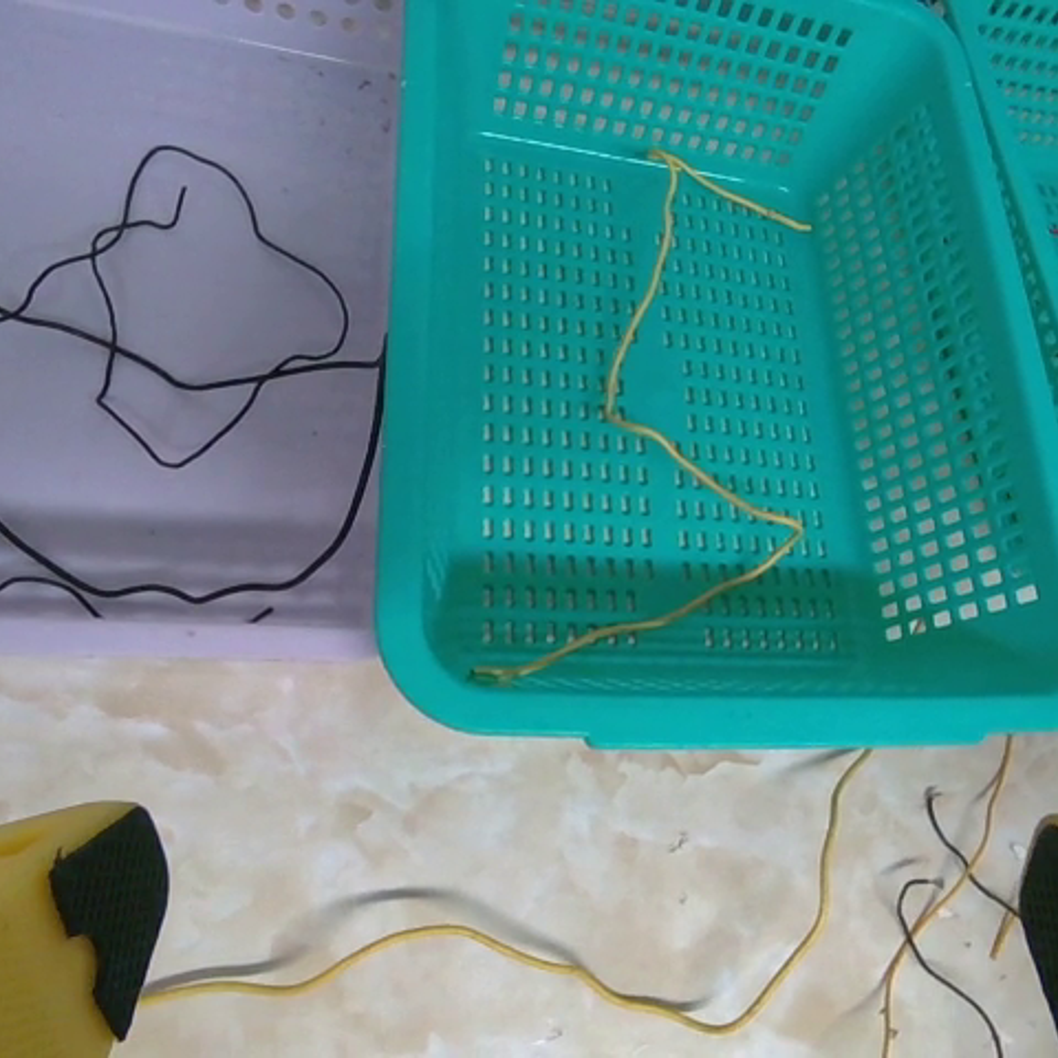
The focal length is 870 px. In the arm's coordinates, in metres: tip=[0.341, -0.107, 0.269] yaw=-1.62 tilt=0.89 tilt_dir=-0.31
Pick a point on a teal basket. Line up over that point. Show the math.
Teal basket: pixel (847, 369)
Where the gripper would land: (379, 881)
Gap right in the image ≈ 0.210 m
Gap up in the image ≈ 0.246 m
Image right, in the arm's axes = (cos(yaw), sin(yaw)) = (cos(-1.62), sin(-1.62)) = (-0.049, -0.999)
Image up, in the arm's axes = (-sin(yaw), cos(yaw)) = (0.999, -0.049)
Move = gap right × image right + gap up × image up = 0.210 × (-0.049, -0.999) + 0.246 × (0.999, -0.049) = (0.235, -0.222) m
Target = tip + move = (0.341, -0.107) + (0.235, -0.222) = (0.576, -0.329) m
Length of the move = √(0.235² + (-0.222)²) = 0.323 m
Lined up already (within 0.02 m)? 0.323 ≥ 0.02, so no
